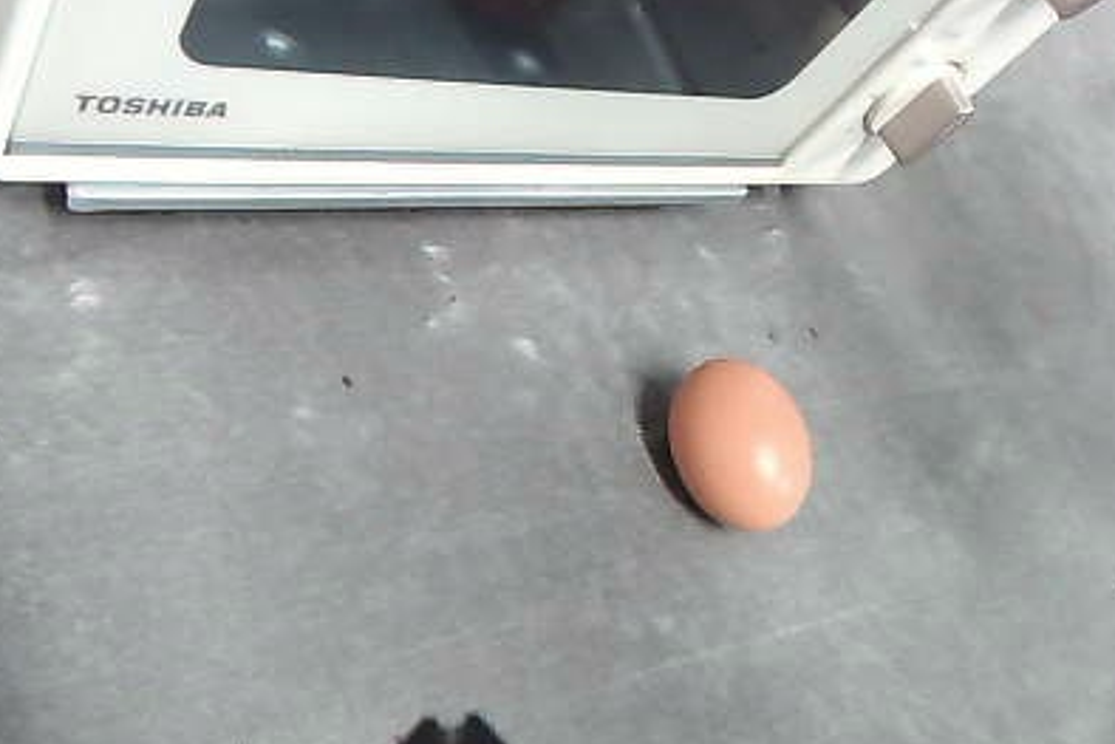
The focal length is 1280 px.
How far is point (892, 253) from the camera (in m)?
0.569
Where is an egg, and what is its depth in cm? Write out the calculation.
Position in the image: (737, 434)
Edges: (740, 360), (740, 527)
Size in the image = 527 - 360 = 167 px
Real size ≈ 5.8 cm
Distance = focal length · real size / size in the image = 1280 · 5.8 / 167 = 44.5 cm
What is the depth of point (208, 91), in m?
0.335
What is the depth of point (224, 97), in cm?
34.0
